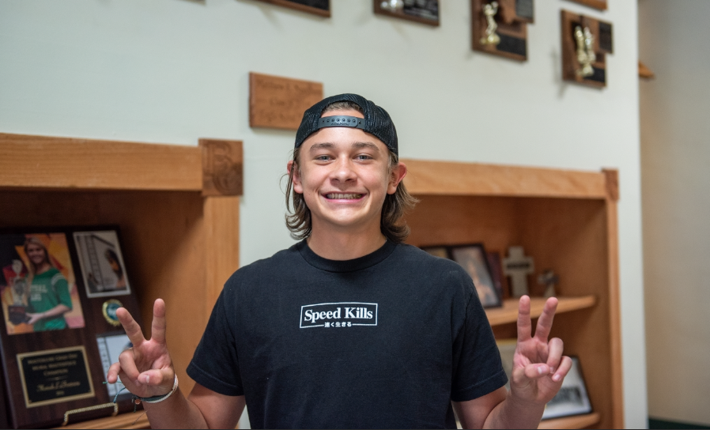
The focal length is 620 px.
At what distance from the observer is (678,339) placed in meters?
1.43

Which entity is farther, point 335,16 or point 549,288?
point 549,288

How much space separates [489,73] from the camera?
82.5 inches

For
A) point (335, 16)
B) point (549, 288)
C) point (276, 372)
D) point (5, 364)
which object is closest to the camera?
point (276, 372)

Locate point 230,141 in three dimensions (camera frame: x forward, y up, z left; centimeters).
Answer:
(150, 18, 30)

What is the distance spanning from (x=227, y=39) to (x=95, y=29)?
307mm

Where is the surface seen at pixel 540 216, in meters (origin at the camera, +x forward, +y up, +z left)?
(2.62, 0.00, -0.78)

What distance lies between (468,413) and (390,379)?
0.58 ft

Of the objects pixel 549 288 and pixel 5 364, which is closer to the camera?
pixel 5 364

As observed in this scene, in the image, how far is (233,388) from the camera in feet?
3.81

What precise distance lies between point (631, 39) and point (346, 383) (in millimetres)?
2110

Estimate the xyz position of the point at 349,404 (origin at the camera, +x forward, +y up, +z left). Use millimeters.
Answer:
(1045, -318, 10)

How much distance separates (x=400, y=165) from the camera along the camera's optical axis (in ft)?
4.02

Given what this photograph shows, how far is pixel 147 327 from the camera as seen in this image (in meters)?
1.65

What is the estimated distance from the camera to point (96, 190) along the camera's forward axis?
4.59 ft

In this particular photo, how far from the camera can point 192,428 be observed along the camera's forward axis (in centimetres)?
109

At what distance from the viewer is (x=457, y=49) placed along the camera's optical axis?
2.01 meters

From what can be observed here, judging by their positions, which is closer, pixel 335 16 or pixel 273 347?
pixel 273 347

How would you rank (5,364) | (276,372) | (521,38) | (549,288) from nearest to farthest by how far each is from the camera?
(276,372) → (5,364) → (521,38) → (549,288)

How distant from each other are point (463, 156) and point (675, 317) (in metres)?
0.79

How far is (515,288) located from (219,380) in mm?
1678

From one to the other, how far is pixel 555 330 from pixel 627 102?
0.98 meters

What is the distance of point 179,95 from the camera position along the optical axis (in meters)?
1.43
